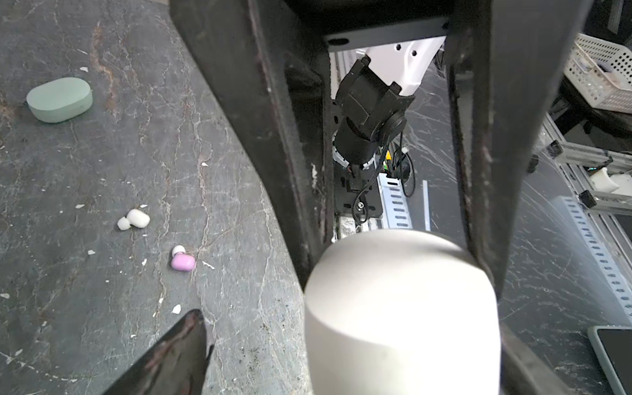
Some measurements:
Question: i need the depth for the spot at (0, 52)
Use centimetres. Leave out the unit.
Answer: 41

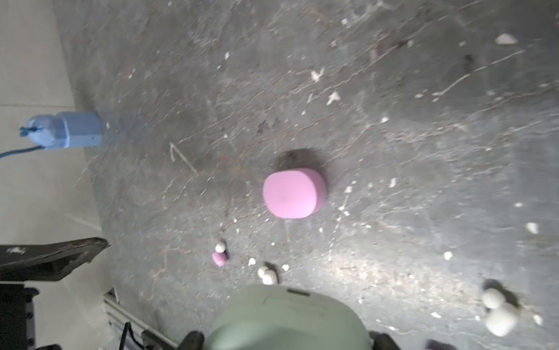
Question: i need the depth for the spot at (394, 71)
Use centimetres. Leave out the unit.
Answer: 19

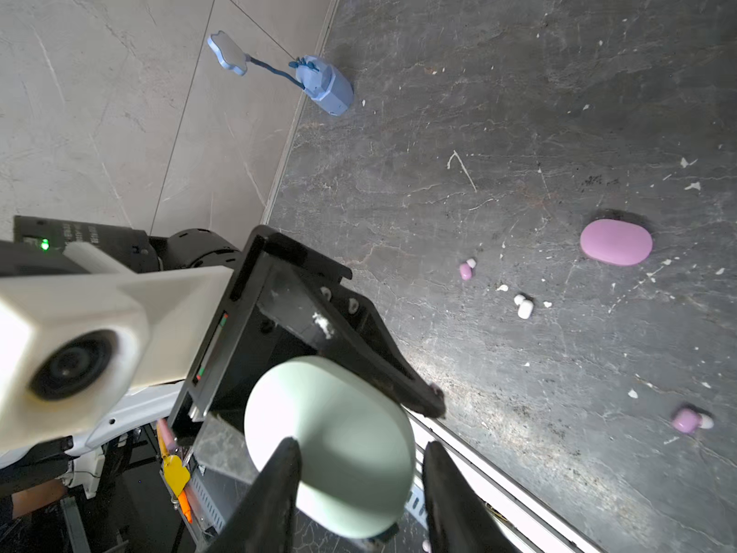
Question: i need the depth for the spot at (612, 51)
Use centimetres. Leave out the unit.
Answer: 36

